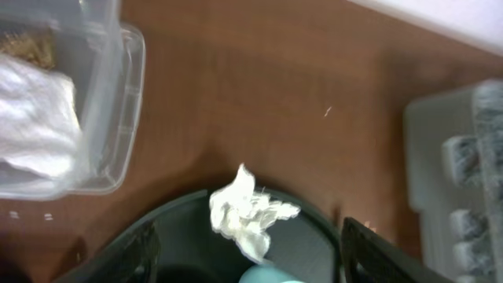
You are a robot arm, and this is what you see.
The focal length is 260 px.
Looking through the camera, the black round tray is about 0.330 meters away.
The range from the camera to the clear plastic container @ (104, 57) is 0.290 meters.
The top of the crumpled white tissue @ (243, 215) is 0.044 meters above the work surface.
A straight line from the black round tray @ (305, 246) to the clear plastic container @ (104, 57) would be 0.335 meters long.
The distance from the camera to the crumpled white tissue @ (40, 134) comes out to 0.243 meters.
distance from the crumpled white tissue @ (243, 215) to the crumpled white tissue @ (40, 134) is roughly 0.220 meters
